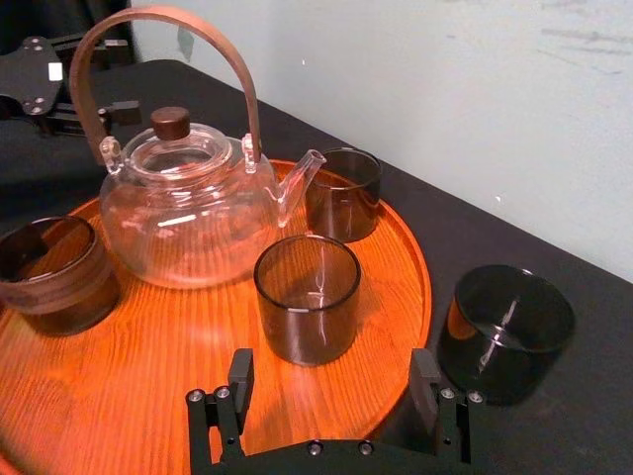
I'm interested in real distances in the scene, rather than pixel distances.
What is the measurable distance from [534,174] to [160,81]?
0.637 metres

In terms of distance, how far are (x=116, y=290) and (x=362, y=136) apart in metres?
0.335

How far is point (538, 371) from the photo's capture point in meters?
0.212

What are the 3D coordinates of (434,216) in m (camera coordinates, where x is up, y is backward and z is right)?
(0.027, -0.383, 0.114)

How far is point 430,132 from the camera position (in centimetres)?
41.1

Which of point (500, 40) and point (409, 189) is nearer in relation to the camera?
point (500, 40)

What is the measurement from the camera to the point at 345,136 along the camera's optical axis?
1.691ft

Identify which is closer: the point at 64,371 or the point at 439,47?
the point at 64,371

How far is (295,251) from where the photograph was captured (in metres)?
0.266

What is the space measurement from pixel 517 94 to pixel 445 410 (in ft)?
0.941

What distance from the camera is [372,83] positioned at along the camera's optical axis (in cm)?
44.2

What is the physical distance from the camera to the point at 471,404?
0.146 metres

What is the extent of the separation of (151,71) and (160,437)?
721 mm

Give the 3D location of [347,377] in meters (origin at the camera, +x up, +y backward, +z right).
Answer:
(-0.085, -0.247, 0.018)

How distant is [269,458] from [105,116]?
28.6cm

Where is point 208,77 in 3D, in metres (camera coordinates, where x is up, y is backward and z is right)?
(0.306, -0.714, -0.204)

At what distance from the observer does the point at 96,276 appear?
0.264m

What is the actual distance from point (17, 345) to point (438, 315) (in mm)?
300

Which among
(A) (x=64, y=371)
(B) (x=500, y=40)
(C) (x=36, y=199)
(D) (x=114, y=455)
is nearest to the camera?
(D) (x=114, y=455)

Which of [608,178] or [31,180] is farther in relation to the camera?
[31,180]

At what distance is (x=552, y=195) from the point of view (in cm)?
34.1

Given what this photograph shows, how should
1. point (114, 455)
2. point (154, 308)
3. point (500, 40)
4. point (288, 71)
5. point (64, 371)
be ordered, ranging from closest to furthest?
point (114, 455) → point (64, 371) → point (154, 308) → point (500, 40) → point (288, 71)

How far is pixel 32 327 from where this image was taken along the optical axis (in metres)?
0.269
